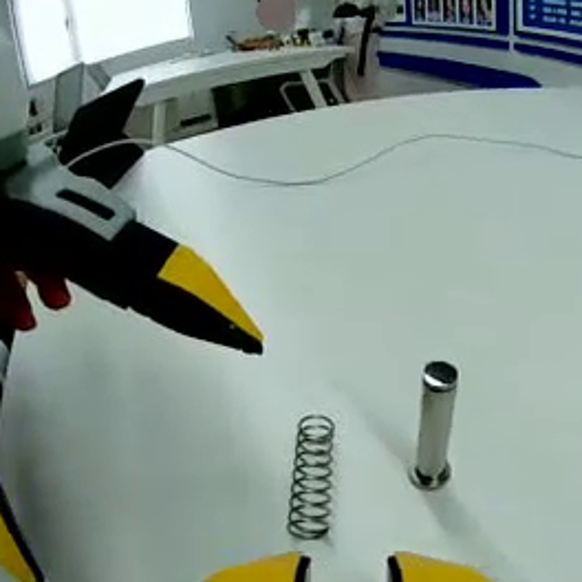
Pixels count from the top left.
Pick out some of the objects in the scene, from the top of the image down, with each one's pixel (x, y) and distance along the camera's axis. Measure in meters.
white desk: [166, 82]; 1.666 m
silver metal pin: [430, 468]; 0.172 m
metal spring: [309, 516]; 0.170 m

